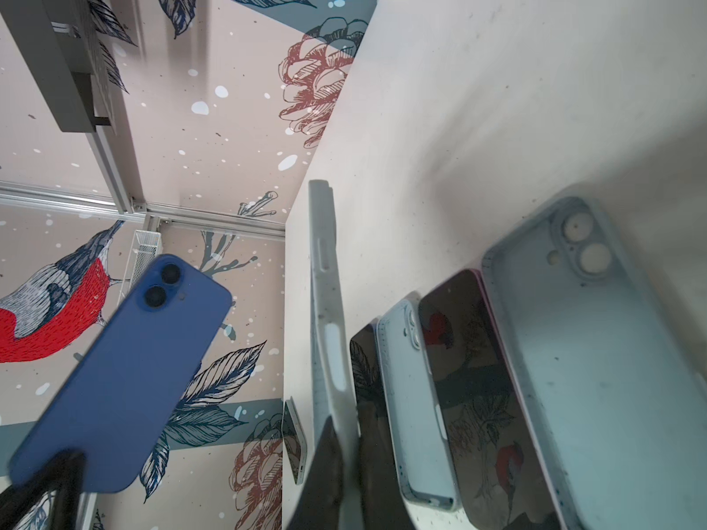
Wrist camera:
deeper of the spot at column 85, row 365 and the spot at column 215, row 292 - the spot at column 215, row 292
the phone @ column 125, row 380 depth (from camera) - 0.203 metres
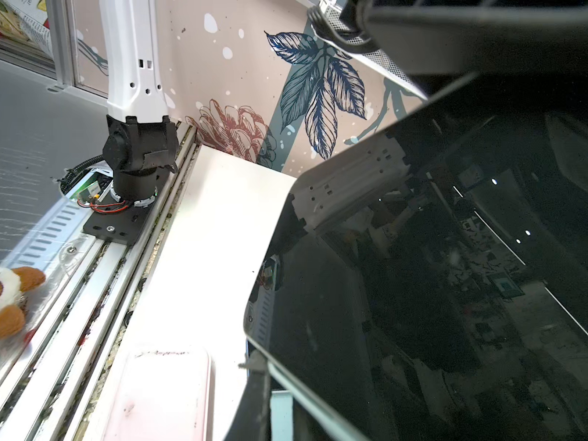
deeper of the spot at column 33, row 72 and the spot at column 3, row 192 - the spot at column 33, row 72
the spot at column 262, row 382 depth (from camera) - 0.075 metres
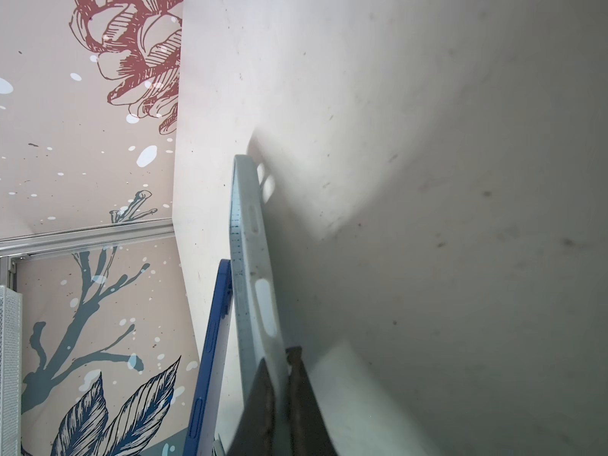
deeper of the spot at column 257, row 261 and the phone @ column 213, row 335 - the phone @ column 213, row 335
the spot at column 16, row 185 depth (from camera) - 0.403 metres
